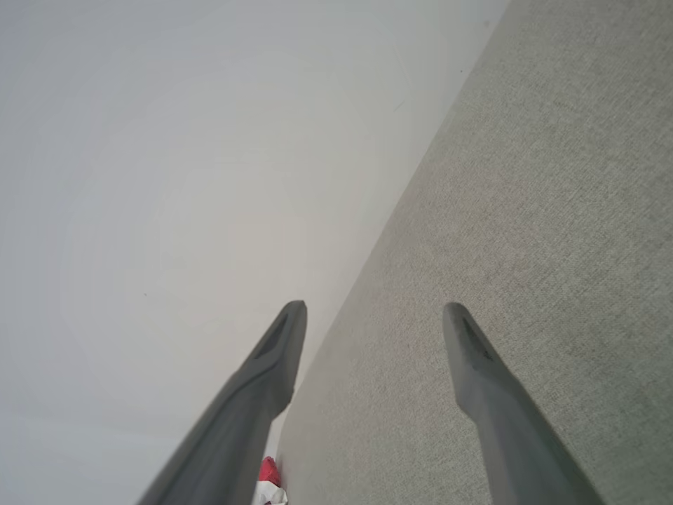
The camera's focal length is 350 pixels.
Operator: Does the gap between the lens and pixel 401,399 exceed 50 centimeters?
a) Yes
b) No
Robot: b) No
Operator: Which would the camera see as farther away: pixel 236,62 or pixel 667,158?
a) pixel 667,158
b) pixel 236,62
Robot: b) pixel 236,62
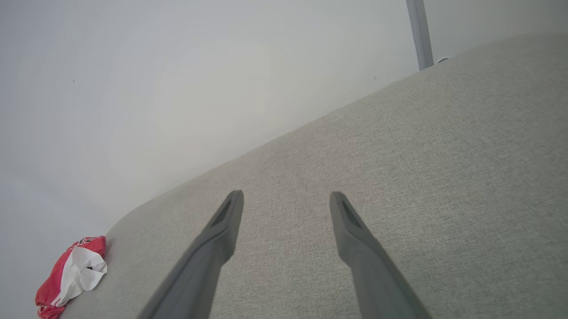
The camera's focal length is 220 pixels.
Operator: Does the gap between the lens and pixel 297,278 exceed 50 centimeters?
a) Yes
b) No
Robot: b) No
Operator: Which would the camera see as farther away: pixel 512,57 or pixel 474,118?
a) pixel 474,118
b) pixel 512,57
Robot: b) pixel 512,57
